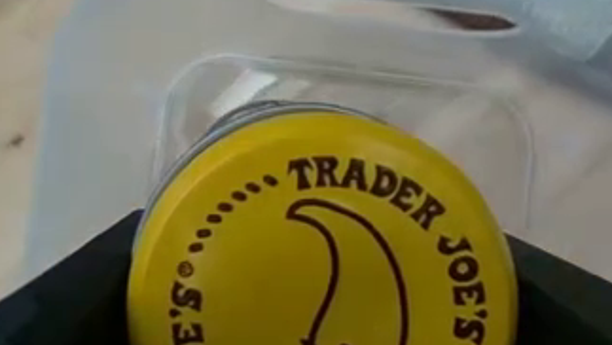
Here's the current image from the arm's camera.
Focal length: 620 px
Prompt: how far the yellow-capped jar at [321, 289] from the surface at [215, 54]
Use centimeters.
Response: 14.1 cm

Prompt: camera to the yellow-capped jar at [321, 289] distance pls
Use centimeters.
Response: 7.3 cm

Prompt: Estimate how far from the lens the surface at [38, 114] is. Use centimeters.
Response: 19.8 cm

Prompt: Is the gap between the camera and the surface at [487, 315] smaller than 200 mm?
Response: yep

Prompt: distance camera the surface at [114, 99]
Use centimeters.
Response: 19.9 cm

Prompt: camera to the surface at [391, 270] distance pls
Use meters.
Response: 0.074 m

